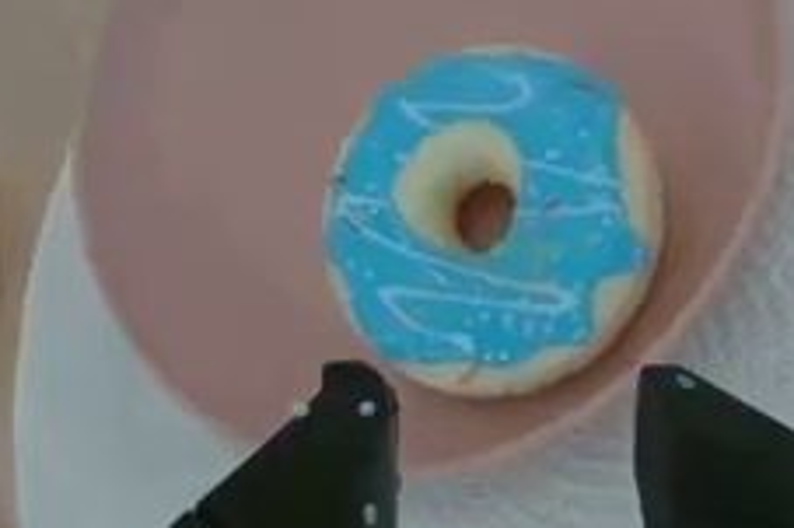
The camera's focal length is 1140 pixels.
<question>need width of the blue-iced donut at x=494, y=316
Report lengths in millimetres. Return JSON.</question>
<answer>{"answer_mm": 77}</answer>
